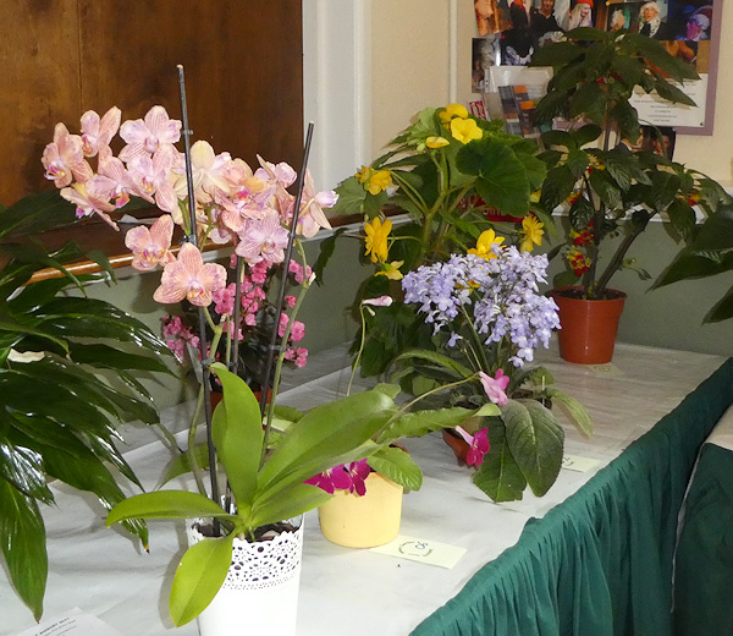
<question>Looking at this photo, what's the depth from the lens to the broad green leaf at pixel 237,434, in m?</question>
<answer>Approx. 1.427 metres</answer>
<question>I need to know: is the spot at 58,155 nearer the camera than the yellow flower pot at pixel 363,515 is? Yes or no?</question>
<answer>Yes</answer>
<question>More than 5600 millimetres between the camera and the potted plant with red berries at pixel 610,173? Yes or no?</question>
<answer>No</answer>
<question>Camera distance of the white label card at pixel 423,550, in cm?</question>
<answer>Approx. 174.6 centimetres</answer>
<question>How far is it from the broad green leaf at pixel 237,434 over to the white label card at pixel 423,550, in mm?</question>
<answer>Approx. 416 millimetres</answer>
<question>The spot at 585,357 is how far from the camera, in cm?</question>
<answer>Approx. 262.6 centimetres</answer>
